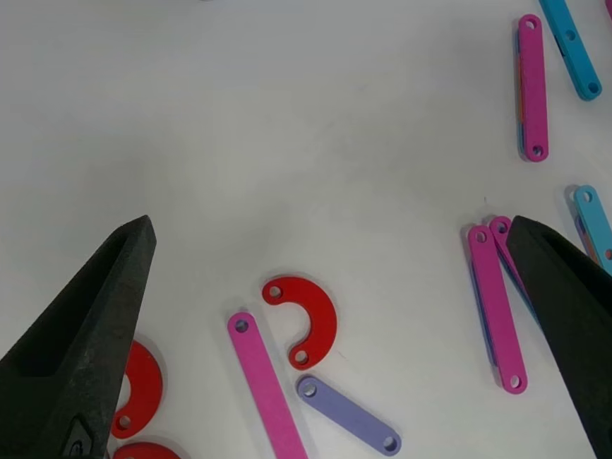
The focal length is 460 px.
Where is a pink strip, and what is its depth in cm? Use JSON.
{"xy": [487, 269], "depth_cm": 35.0}
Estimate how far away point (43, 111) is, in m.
0.332
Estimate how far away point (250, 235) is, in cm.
33.9
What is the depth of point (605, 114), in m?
0.395
